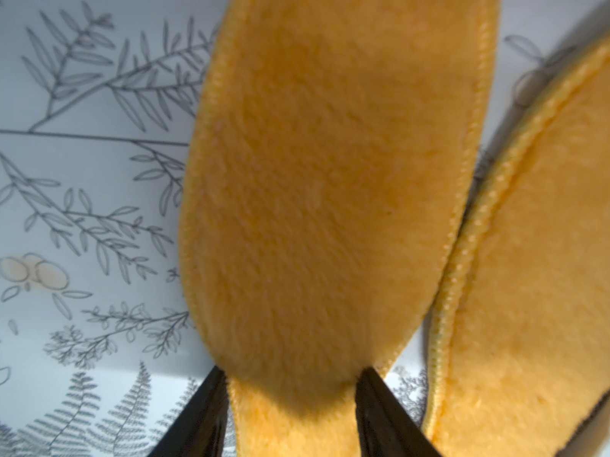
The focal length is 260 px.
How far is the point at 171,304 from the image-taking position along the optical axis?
80 millimetres

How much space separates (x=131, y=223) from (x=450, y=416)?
13.0 centimetres

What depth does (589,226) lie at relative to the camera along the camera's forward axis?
3.05 inches

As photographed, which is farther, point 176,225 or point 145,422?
point 145,422

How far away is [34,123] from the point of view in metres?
0.058

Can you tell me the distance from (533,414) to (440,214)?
0.090 meters

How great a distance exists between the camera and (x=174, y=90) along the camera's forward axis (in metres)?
0.059

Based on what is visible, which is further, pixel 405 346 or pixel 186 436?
pixel 405 346

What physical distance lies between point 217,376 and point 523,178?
0.105 m

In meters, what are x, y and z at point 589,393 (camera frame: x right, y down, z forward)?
(0.104, 0.057, 0.102)

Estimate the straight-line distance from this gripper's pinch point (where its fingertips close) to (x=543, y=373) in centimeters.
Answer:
8.9

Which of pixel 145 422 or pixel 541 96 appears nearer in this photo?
pixel 541 96

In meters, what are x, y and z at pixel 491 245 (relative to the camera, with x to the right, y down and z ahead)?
(0.053, 0.005, 0.078)

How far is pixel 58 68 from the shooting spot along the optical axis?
0.178ft

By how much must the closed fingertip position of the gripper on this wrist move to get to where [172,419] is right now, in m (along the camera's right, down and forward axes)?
(-0.047, 0.022, 0.005)

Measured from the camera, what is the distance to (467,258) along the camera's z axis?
7.8cm

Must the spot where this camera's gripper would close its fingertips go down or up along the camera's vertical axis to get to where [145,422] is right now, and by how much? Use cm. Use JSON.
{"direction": "down", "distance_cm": 2.3}

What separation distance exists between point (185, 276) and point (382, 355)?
0.218 feet

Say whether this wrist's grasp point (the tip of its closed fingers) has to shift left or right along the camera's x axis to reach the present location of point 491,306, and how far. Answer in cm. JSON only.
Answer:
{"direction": "right", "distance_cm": 6.5}

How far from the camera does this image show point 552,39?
0.210 feet

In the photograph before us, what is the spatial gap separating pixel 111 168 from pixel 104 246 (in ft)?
0.073

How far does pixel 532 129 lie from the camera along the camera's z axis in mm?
68

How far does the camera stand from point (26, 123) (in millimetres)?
57

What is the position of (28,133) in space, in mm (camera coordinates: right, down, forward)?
(-68, -22, 58)
